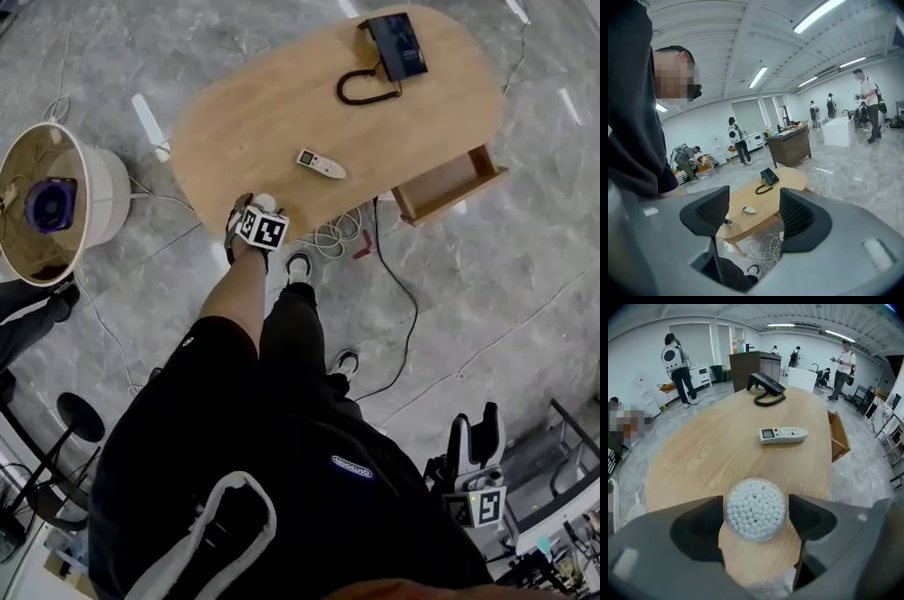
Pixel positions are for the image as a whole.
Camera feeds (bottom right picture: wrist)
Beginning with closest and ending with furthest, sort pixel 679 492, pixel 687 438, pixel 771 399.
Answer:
pixel 679 492
pixel 687 438
pixel 771 399

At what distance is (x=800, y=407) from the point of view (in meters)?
0.330

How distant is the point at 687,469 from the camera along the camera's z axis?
0.163 m

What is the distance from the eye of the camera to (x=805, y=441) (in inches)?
8.38

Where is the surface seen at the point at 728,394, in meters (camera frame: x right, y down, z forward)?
(-0.598, -1.250, 1.652)

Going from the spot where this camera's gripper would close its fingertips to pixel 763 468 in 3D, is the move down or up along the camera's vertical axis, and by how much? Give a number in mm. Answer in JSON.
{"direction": "up", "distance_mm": 21}

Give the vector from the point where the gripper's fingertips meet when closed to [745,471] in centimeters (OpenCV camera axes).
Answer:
(-2.8, -1.6, 5.5)

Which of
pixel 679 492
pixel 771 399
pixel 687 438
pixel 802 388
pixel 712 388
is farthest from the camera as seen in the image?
pixel 712 388

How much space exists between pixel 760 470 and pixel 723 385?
3.230 metres

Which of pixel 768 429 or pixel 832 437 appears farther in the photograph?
pixel 832 437

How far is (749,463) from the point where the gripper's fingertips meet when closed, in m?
0.075

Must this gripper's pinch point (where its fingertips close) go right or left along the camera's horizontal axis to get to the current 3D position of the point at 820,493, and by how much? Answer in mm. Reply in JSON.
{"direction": "right", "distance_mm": 119}

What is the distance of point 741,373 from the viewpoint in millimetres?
916

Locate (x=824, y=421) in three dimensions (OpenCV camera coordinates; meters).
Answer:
(0.271, -0.123, 0.281)

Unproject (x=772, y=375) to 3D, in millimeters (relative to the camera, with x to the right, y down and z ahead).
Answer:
(260, -1192, 1090)

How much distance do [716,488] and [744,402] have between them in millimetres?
346

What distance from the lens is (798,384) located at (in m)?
1.798

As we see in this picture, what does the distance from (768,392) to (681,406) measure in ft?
7.495

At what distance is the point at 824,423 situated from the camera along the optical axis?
270 mm

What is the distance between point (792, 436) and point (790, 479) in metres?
0.097

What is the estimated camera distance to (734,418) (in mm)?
269

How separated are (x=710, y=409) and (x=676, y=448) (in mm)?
204

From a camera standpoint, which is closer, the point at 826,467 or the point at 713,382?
the point at 826,467

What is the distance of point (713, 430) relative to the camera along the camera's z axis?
23.6 centimetres

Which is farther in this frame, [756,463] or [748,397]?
[748,397]

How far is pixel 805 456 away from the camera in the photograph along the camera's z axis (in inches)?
7.28

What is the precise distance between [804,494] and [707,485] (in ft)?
0.593
